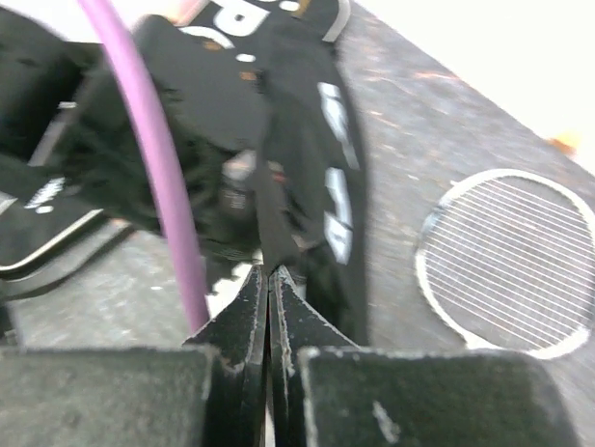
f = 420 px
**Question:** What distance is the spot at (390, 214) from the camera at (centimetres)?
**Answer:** Around 53.0 centimetres.

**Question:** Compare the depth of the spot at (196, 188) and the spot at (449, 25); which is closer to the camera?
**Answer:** The spot at (196, 188) is closer.

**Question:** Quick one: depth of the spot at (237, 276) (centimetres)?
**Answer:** 26.6 centimetres from the camera.

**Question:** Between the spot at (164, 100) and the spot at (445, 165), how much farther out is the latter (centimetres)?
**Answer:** That's about 40.4 centimetres.

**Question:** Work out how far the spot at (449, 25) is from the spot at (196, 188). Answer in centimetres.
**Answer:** They're about 60.5 centimetres apart.

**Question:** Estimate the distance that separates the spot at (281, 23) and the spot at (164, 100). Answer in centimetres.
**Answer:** It's about 59.8 centimetres.

